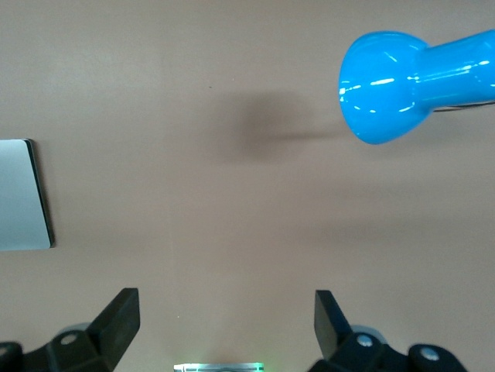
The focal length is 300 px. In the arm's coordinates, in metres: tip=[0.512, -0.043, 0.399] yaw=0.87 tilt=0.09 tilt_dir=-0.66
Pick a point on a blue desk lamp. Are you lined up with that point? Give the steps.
Blue desk lamp: at (396, 79)
Spot straight below the gripper: (240, 175)
Offset right in the picture ≈ 0.149 m
Offset up in the picture ≈ 0.132 m
Picture right, in the arm's axes = (cos(yaw), sin(yaw)) = (cos(0.87), sin(0.87)) = (0.645, 0.764)
Picture up, in the arm's axes = (-sin(yaw), cos(yaw)) = (-0.764, 0.645)
Move = offset right * picture right + offset up * picture up = 0.149 * (0.645, 0.764) + 0.132 * (-0.764, 0.645) = (-0.005, 0.199) m
New position = tip + move = (0.512, -0.043) + (-0.005, 0.199) = (0.507, 0.156) m
Length of the move = sqrt((-0.005)^2 + 0.199^2) = 0.199 m
Lined up (within 0.02 m)? 0.199 >= 0.02, so no
